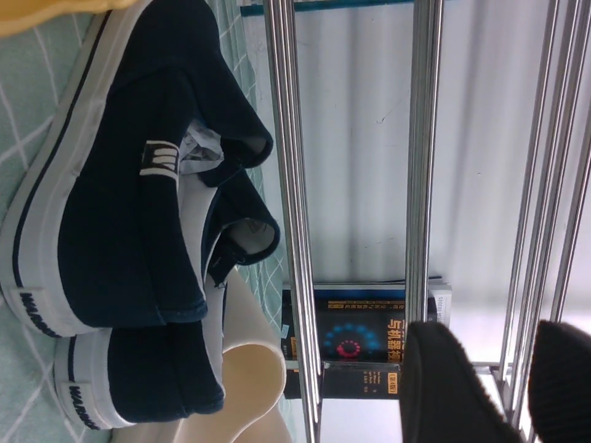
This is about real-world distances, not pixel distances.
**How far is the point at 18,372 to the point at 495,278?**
871 mm

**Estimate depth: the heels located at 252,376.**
469 mm

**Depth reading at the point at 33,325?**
271 mm

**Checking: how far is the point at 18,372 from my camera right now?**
268 mm

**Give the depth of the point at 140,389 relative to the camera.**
299 mm

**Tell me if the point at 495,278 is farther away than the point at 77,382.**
Yes

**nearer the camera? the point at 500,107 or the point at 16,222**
The point at 16,222

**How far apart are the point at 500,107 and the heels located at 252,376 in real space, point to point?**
599 mm

